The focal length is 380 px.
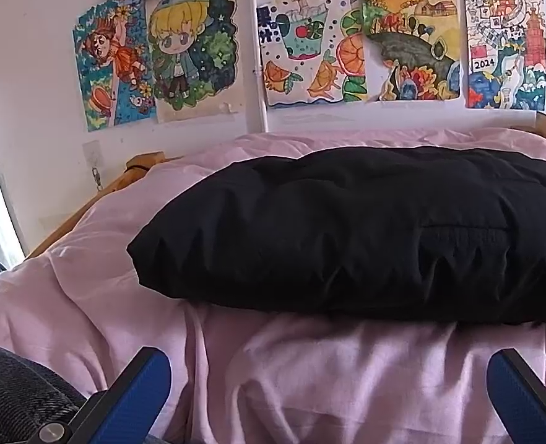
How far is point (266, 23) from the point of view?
0.900 metres

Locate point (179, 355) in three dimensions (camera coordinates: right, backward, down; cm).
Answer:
(-7.2, -26.7, 9.8)

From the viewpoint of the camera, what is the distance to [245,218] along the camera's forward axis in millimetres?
245

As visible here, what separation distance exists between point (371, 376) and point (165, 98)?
3.176ft

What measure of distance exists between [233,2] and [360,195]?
0.858m

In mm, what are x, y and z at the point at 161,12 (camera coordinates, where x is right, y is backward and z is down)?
(-322, -905, -569)

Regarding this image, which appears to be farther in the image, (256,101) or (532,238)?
(256,101)

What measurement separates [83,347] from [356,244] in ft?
0.732

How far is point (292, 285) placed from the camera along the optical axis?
22.7 centimetres

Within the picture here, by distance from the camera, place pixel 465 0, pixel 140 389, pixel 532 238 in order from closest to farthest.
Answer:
pixel 140 389, pixel 532 238, pixel 465 0

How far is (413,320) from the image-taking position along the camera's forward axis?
0.253m

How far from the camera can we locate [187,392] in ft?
0.846

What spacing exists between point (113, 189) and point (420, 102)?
82.0cm

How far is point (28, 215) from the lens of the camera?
1.238 m

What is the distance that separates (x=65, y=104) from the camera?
104.5 centimetres

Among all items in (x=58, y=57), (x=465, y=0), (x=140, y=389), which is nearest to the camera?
(x=140, y=389)

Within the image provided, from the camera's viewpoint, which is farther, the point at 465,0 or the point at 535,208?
the point at 465,0

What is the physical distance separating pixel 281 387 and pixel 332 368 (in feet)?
0.124

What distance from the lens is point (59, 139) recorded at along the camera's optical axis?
1097 mm

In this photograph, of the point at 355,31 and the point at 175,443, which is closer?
the point at 175,443

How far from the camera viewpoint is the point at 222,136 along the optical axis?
3.408 feet

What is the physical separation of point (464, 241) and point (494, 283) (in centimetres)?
3.8

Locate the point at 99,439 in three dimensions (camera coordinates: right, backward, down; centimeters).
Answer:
(-4.0, -6.9, 4.7)
